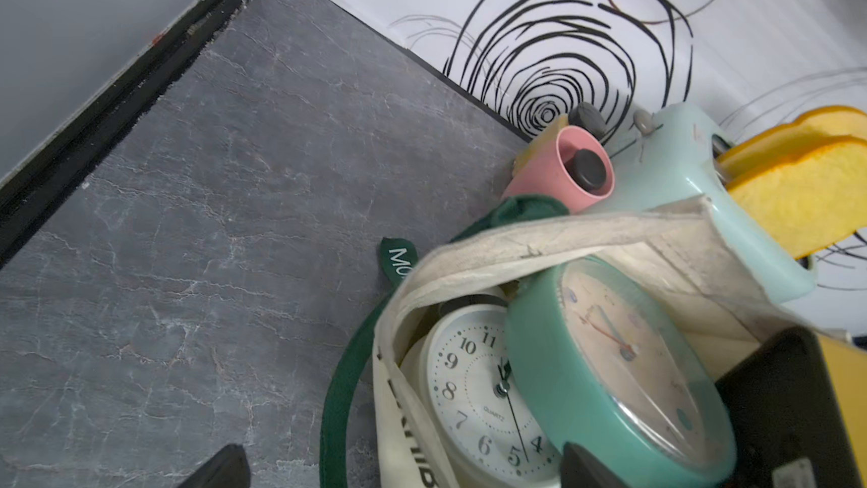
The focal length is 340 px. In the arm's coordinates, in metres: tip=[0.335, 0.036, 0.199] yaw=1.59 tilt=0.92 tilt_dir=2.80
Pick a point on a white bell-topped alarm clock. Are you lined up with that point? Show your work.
White bell-topped alarm clock: pixel (456, 367)
Going straight down, the gripper lands at: (299, 423)
Gap right in the picture ≈ 0.058 m
Gap up in the picture ≈ 0.030 m
Picture right, in the arm's axes = (cos(yaw), sin(yaw)) = (cos(1.59), sin(1.59)) = (-0.019, 1.000)
Picture up, in the arm's axes = (-sin(yaw), cos(yaw)) = (-1.000, -0.019)
Move = gap right × picture right + gap up × picture up = 0.058 × (-0.019, 1.000) + 0.030 × (-1.000, -0.019) = (-0.031, 0.057) m
Goal = tip + move = (0.335, 0.036) + (-0.031, 0.057) = (0.304, 0.093) m
Length of the move = √((-0.031)² + 0.057²) = 0.065 m
Lined up (within 0.02 m)? 0.065 ≥ 0.02, so no
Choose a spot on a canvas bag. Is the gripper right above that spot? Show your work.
Canvas bag: pixel (665, 247)
Going straight down, the gripper lands at: (299, 423)
Gap right in the picture ≈ 0.137 m
Gap up in the picture ≈ 0.080 m
Picture right, in the arm's axes = (cos(yaw), sin(yaw)) = (cos(1.59), sin(1.59)) = (-0.019, 1.000)
Picture up, in the arm's axes = (-sin(yaw), cos(yaw)) = (-1.000, -0.019)
Move = gap right × picture right + gap up × picture up = 0.137 × (-0.019, 1.000) + 0.080 × (-1.000, -0.019) = (-0.083, 0.135) m
Goal = tip + move = (0.335, 0.036) + (-0.083, 0.135) = (0.252, 0.171) m
Length of the move = √((-0.083)² + 0.135²) = 0.158 m
Lined up (within 0.02 m)? 0.158 ≥ 0.02, so no
